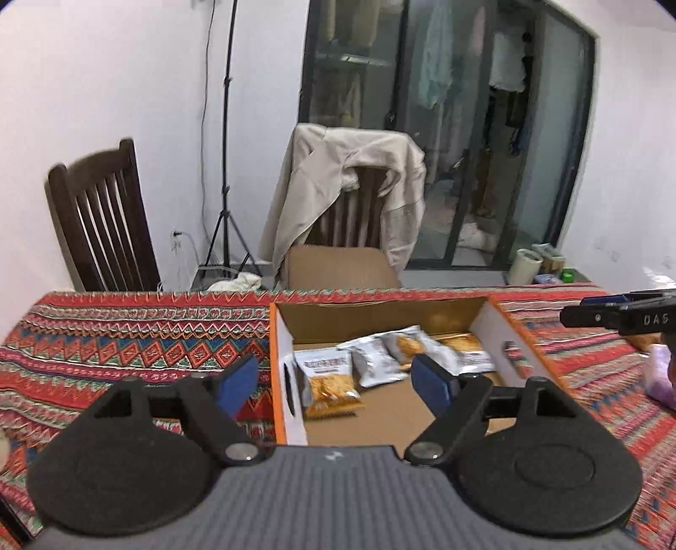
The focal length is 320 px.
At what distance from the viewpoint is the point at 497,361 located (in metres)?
0.411

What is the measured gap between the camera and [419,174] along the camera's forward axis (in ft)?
3.629

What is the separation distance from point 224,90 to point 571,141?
2.554 m

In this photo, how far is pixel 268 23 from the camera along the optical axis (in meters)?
1.174

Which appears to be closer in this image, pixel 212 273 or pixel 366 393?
pixel 366 393

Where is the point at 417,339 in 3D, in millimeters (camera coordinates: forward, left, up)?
(409, -110, -77)

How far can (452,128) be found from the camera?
1850 mm

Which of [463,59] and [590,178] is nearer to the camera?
[463,59]

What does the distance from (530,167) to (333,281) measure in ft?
6.532

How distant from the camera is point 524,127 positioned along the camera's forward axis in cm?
181.6

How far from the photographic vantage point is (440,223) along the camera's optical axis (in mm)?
2166

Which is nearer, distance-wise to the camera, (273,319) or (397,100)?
(273,319)

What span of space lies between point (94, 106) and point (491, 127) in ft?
9.867

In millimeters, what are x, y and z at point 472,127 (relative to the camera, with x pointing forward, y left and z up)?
(1788, -920, 1034)

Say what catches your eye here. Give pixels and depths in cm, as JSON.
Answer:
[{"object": "box", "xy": [499, 315], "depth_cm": 42.7}]

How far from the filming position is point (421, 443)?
0.062m

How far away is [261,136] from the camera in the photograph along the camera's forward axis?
1481 millimetres

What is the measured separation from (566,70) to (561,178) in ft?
3.092
